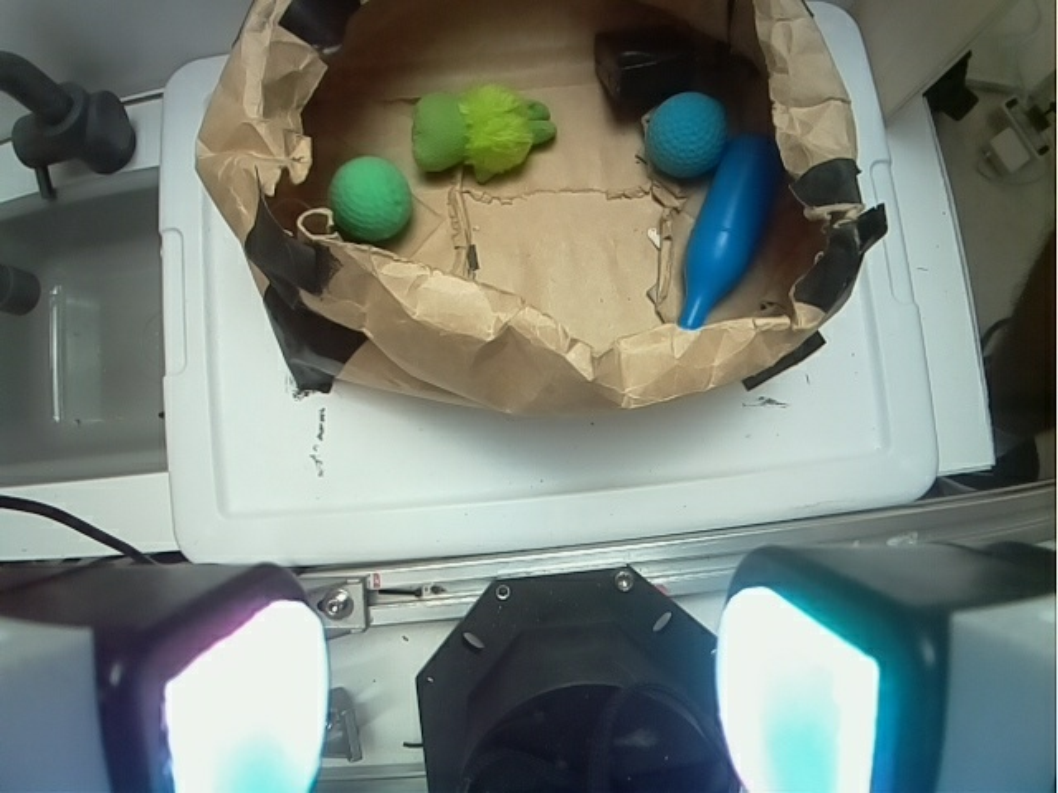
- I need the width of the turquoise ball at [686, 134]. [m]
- Approx. 0.042 m.
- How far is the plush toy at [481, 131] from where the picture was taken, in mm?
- Approx. 269 mm.
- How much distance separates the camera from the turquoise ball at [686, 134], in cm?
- Approx. 26.5 cm.
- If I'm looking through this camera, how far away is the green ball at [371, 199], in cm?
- Approx. 27.2 cm.
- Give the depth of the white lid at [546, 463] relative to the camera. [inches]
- Approx. 11.0 in.
